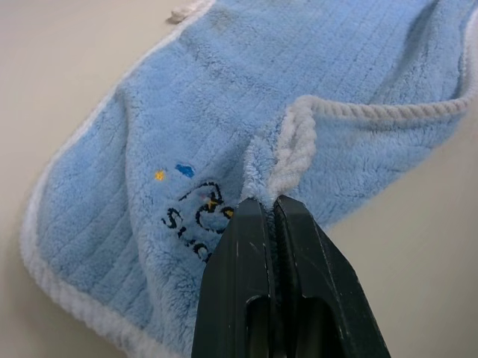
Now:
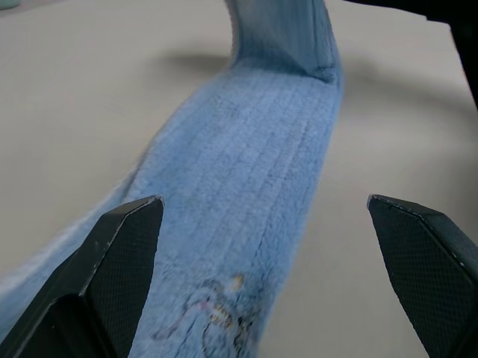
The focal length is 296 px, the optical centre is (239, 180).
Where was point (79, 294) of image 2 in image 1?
on the gripper
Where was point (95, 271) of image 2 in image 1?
on the gripper
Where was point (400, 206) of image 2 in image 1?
on the gripper
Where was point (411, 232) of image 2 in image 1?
on the gripper
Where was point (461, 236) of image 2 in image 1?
on the gripper
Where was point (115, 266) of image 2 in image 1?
on the gripper
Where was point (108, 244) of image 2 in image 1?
on the gripper
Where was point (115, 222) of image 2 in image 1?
on the gripper
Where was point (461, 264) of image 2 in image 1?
on the gripper
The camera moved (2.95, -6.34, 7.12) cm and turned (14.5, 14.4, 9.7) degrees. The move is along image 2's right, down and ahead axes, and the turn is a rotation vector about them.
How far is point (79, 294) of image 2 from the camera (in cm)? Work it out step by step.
Match in image 1: it moves with the camera, so can't triangulate
Estimated depth: about 5.4 cm
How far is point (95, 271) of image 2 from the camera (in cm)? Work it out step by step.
Match in image 1: it moves with the camera, so can't triangulate
Estimated depth: about 5.8 cm
